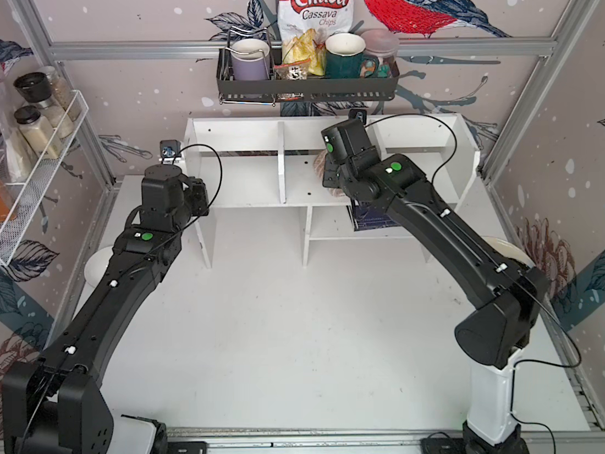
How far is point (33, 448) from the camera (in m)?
0.423
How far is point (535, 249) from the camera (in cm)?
106.7
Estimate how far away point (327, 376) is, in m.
0.862
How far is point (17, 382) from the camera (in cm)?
41.1
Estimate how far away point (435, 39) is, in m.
0.967
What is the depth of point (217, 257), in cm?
103.8
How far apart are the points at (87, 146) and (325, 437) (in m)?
0.974
